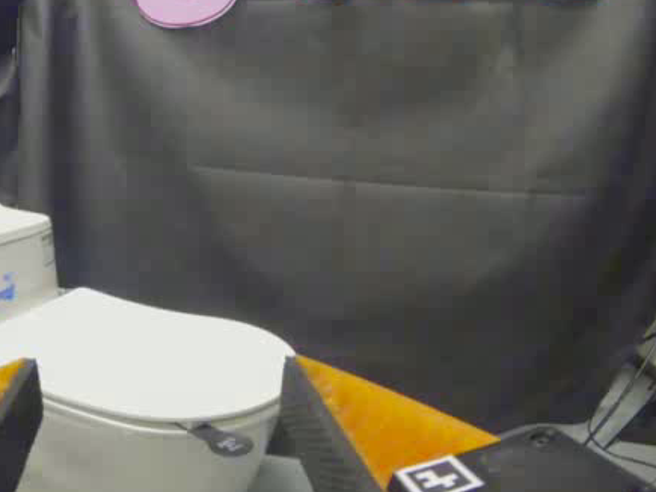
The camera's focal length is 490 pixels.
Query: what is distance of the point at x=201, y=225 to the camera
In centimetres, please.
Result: Close to 87.8 cm.
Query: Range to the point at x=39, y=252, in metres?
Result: 0.743 m or so.
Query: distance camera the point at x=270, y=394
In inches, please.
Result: 21.3 in or so.
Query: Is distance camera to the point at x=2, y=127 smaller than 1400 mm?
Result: Yes
